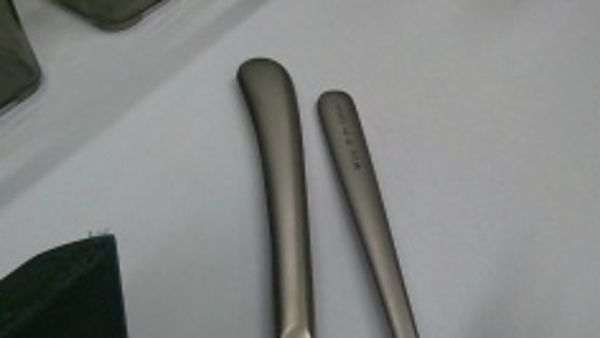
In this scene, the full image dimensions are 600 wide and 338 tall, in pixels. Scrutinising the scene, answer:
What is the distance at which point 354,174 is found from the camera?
0.174 meters

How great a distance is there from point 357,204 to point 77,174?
86 mm

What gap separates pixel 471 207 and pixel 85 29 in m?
0.157

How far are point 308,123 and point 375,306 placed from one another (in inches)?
2.79

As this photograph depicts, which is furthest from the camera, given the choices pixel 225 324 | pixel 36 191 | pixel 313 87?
pixel 313 87

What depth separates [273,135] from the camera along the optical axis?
0.182 metres

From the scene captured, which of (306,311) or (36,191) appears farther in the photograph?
(36,191)

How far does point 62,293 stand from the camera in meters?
0.068

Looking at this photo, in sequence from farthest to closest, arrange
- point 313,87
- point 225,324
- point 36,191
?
point 313,87, point 36,191, point 225,324

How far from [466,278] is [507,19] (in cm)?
13.1

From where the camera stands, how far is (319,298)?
0.149 m

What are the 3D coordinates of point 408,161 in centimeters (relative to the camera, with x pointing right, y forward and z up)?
(3.6, 18.2, 0.2)

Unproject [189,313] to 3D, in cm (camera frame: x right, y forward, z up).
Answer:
(-2.9, 14.6, -3.8)

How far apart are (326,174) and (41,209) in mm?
85

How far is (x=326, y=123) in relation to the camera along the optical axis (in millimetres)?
188

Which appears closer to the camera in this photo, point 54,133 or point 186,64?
point 54,133

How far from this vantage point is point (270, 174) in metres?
0.172

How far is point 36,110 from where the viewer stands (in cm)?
19.2

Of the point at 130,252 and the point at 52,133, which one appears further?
the point at 52,133

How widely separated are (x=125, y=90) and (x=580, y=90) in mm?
168

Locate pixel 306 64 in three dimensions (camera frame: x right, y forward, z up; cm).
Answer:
(0.3, 21.1, 3.8)

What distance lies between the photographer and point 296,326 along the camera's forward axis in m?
0.142

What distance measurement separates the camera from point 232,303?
0.148 meters
